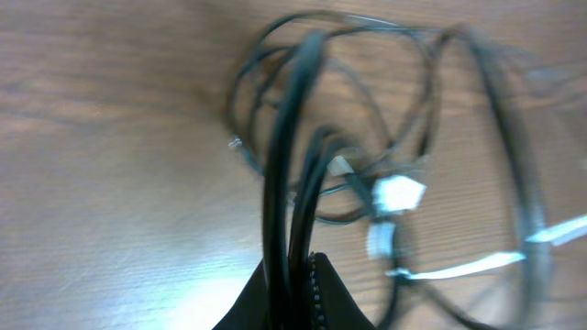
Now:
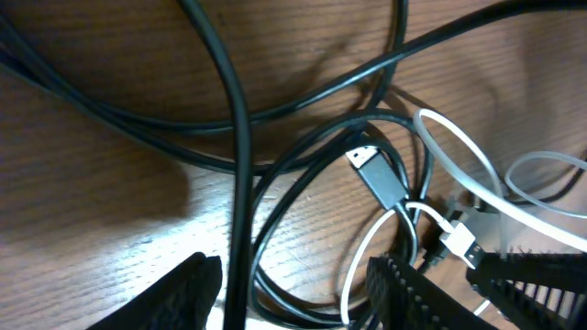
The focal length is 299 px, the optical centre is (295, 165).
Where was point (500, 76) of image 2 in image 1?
[445, 192]
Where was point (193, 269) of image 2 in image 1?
on the gripper
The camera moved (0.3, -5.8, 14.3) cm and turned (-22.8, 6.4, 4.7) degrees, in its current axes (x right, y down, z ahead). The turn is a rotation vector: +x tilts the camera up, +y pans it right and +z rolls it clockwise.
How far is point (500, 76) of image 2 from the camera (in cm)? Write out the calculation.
Match in image 1: (445, 192)
Lens distortion: small
Corrected for the turn = (445, 192) rotated by (22.8, -6.4, -4.7) degrees = (408, 60)
Parallax in x = 408 - 500 = -92 px
Pixels from centre = 408 - 295 = 113 px
Depth = (focal length * move right - pixels from centre * move ahead) / parallax = (299 * 0.3 - 113 * 14.3) / (-92) = (89.7 - 1615.9) / (-92) = -1526.2 / (-92) = 16.6 cm
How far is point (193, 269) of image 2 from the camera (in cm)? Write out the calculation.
Match in image 1: it moves with the camera, so can't triangulate
Depth ≈ 7.6 cm
